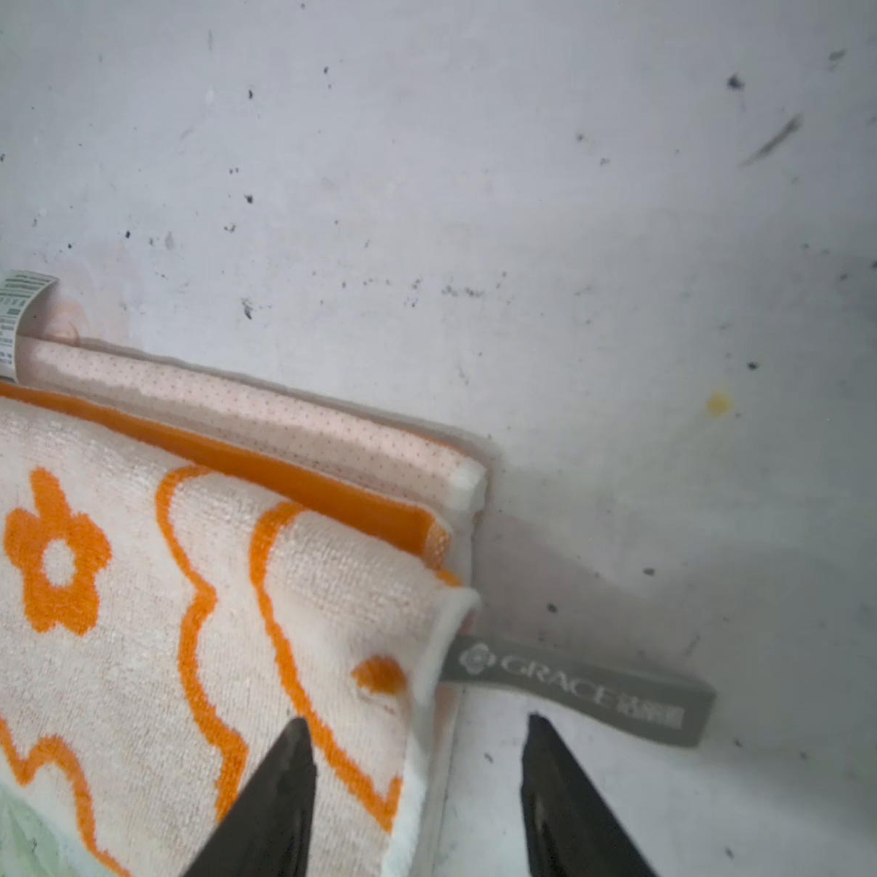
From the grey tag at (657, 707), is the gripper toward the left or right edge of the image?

left

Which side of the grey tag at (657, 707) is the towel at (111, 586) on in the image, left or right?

left

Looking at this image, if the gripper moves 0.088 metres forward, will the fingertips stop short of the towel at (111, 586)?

no

